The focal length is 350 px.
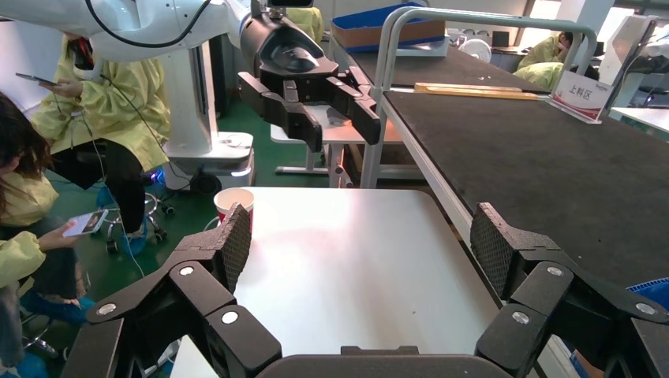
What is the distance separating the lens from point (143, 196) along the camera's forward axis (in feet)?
5.265

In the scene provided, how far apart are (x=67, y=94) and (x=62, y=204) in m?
0.834

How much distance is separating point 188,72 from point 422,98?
1.301 meters

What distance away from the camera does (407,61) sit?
1447 mm

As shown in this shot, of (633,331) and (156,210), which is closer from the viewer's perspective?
(633,331)

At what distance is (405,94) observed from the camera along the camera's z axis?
104.9 cm

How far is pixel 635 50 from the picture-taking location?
2.130m

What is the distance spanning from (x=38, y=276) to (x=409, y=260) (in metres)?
1.201

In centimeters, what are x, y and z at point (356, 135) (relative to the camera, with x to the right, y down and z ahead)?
(7.6, -22.8, 136.2)

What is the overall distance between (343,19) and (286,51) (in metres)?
1.545

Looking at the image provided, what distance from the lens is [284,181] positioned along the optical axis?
93.84 inches

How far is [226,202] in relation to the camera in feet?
2.285

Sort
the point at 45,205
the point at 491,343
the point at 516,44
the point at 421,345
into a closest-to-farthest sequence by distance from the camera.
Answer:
the point at 491,343 → the point at 421,345 → the point at 45,205 → the point at 516,44

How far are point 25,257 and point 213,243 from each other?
3.566 ft

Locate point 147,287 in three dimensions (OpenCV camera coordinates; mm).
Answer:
(-52, 26, 95)

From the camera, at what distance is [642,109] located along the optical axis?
2.274m

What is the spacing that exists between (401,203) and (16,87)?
69.07 inches

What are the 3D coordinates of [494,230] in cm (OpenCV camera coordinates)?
(5.9, 1.4, 12.9)

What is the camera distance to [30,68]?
1566mm

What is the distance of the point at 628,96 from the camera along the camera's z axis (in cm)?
232.5

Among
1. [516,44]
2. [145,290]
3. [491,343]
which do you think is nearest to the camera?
[491,343]

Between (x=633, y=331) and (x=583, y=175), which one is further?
(x=583, y=175)

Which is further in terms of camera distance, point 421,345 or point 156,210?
point 156,210
